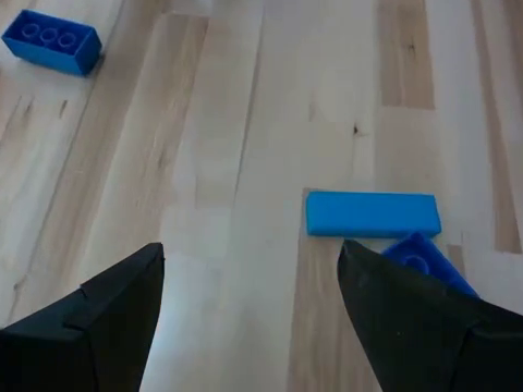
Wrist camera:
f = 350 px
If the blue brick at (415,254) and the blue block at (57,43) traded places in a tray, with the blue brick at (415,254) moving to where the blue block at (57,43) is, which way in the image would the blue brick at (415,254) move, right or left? left
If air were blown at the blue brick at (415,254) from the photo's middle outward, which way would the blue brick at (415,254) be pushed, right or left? right
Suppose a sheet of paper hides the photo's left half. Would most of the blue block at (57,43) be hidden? yes
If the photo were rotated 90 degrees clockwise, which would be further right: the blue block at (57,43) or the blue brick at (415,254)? the blue block
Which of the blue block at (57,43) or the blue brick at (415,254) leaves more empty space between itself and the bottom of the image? the blue block
